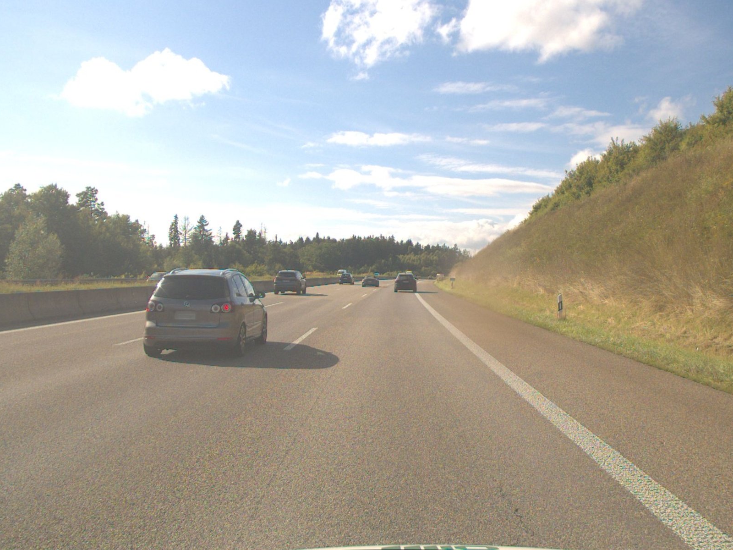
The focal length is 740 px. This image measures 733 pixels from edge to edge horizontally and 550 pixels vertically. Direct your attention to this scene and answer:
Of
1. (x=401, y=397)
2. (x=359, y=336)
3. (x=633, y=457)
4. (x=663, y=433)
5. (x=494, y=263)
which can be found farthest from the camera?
(x=494, y=263)

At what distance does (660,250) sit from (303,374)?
1881cm

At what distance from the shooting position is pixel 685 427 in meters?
7.47

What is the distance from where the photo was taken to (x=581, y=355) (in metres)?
14.3

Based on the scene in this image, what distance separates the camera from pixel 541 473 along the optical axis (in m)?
5.77

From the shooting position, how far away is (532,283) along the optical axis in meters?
42.5

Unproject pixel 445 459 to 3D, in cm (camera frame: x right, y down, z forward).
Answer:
(66, 146, 613)

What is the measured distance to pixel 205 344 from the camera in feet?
38.0

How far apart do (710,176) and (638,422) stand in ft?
99.3

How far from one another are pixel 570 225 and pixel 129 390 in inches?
2296

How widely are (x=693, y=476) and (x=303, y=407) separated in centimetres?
445

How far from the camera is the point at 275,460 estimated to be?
623cm

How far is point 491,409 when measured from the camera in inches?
339

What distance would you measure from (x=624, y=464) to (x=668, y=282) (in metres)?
17.0

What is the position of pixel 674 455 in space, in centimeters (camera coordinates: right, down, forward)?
(269, 150, 636)

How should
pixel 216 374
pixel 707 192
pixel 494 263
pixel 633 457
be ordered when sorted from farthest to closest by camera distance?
pixel 494 263 > pixel 707 192 > pixel 216 374 > pixel 633 457

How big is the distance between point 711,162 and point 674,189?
2705 millimetres

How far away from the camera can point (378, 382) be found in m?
10.7

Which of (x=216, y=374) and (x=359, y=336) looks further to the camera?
(x=359, y=336)

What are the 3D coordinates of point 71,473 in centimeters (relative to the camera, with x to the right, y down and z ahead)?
(-227, 146, 582)

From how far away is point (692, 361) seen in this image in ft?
39.5

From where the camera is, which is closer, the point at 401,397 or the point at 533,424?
the point at 533,424

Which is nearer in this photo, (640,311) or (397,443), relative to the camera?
(397,443)
